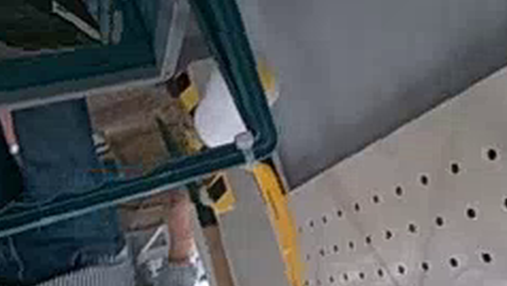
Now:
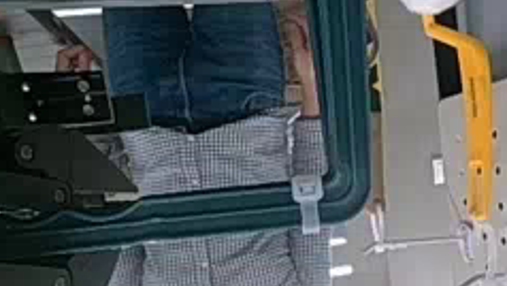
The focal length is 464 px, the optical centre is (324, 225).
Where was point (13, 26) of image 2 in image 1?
out of view
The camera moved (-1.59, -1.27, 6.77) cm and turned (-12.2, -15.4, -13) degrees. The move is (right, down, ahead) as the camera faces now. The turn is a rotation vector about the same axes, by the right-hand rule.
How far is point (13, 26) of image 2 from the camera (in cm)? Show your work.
In image 1: out of view, so can't triangulate
Estimated depth ≈ 82.6 cm
